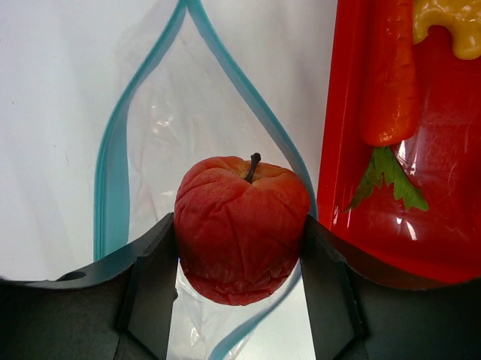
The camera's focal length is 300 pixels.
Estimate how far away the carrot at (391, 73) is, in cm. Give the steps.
Actual size ≈ 3.3 cm
Edges: (366, 73), (415, 73)
Size in pixels = 415 − 366 = 49 px
Distance from the camera = focal length × actual size / size in pixels = 300 × 3.3 / 49 = 20.2 cm
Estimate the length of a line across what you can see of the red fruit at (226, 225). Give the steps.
Actual size ≈ 5.5 cm
Edges: (174, 215), (301, 241)
Size in pixels = √((301 − 174)² + (241 − 215)²) = 130 px
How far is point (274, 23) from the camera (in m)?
0.273
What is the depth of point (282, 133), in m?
0.293
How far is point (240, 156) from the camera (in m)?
0.316
